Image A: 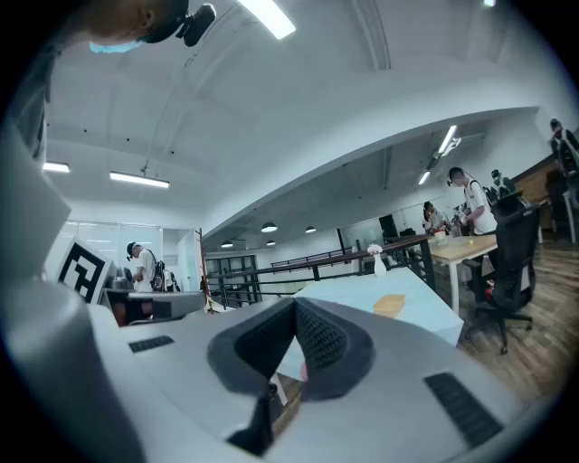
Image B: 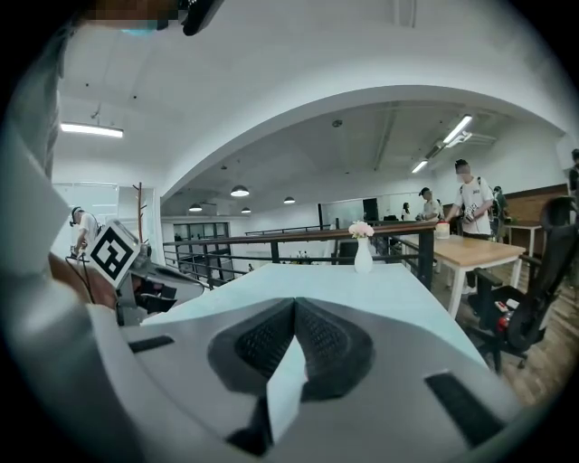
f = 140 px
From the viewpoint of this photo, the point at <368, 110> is 2.2 m away.
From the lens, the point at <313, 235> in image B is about 1.1 m away.
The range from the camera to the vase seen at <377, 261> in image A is 1.1 m.
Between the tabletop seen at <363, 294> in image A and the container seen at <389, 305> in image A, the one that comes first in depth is the container.
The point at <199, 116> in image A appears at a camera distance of 1.7 m.
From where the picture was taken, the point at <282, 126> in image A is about 2.1 m away.
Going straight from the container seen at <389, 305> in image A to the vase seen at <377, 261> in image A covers 0.6 m.
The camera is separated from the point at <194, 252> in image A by 3.2 m.
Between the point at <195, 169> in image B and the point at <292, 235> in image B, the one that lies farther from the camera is the point at <195, 169> in image B.
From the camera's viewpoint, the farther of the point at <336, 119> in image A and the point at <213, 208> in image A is the point at <213, 208> in image A.
